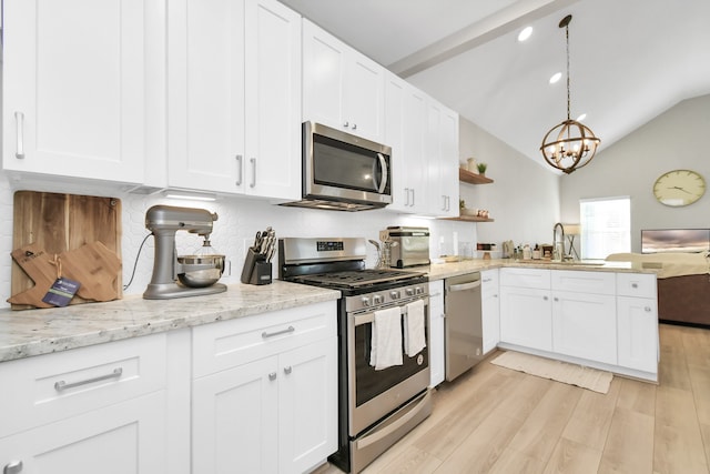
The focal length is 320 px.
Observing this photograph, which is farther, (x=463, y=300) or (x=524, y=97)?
(x=524, y=97)

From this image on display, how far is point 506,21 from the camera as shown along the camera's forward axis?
2.46m

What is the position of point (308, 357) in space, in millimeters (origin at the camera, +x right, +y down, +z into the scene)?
(-217, 570, 1504)

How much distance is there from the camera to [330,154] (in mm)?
1992

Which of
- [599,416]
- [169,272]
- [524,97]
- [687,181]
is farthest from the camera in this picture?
[687,181]

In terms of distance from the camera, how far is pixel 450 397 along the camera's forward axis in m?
2.42

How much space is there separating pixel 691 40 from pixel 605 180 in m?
3.51

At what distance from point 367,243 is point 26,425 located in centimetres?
222

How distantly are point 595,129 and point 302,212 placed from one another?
6.73m

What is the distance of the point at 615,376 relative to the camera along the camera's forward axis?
2.78 m

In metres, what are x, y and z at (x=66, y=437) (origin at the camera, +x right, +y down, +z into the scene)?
(-0.80, 0.55, 0.88)

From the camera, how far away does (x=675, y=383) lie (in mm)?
2604

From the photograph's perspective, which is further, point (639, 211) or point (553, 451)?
point (639, 211)

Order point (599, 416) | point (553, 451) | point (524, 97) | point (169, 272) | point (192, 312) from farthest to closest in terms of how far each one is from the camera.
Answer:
point (524, 97) > point (599, 416) > point (553, 451) > point (169, 272) > point (192, 312)

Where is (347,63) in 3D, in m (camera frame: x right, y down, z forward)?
(-0.05, -1.16, 2.14)

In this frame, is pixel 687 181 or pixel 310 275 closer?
pixel 310 275

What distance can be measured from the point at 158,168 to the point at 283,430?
1256mm

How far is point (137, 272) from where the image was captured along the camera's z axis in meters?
1.54

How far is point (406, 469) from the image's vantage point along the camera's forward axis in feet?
5.51

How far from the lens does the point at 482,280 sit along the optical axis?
3039 mm

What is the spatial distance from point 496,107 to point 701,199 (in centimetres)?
570

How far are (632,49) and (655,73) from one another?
4.97ft

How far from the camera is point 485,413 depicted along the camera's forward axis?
2199 millimetres
